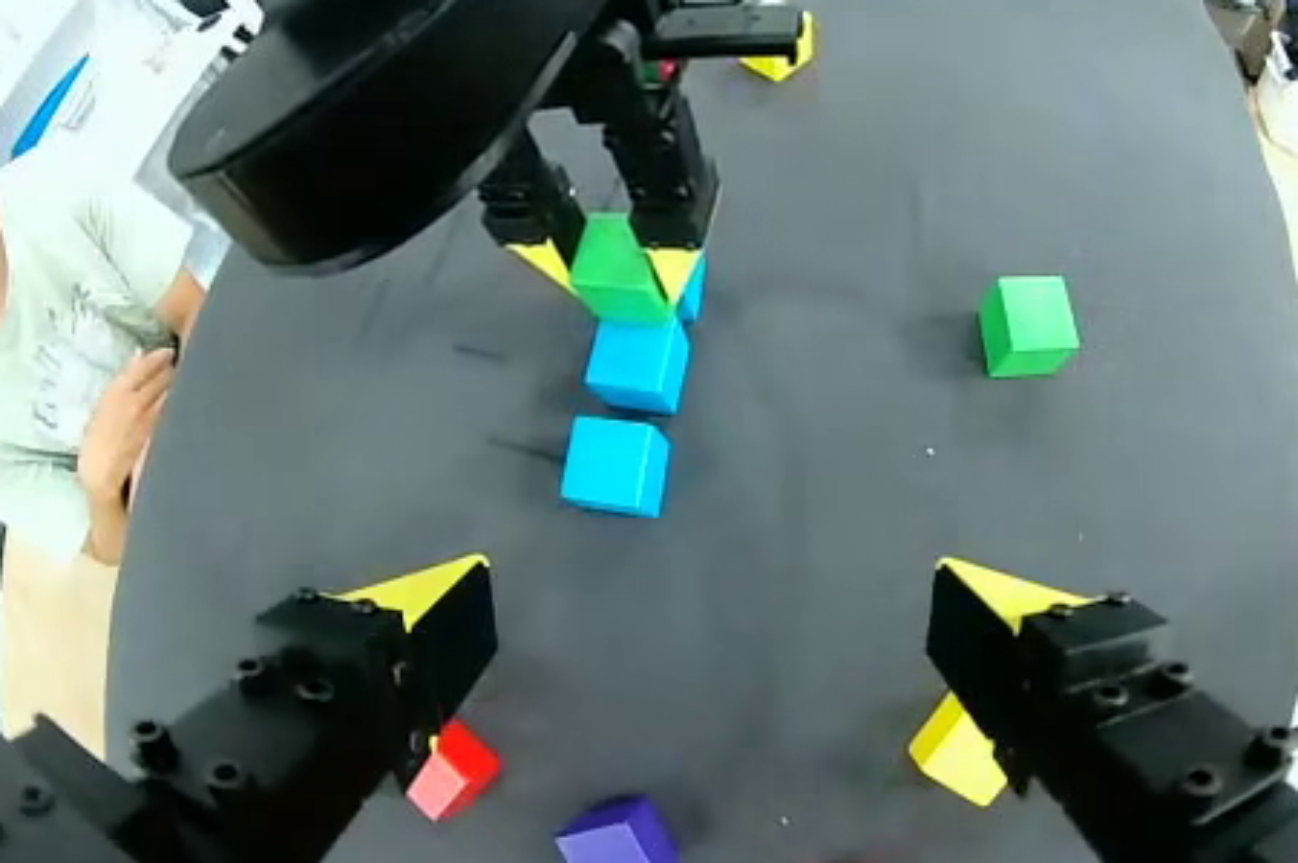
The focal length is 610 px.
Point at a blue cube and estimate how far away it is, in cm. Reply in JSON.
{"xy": [614, 461], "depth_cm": 20.8}
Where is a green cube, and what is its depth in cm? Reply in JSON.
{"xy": [614, 277], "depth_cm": 20.0}
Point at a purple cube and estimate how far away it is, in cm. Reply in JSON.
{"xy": [620, 852], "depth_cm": 15.0}
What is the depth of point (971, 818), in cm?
16.0
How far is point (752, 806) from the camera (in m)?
0.18
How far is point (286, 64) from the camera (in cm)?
7.0
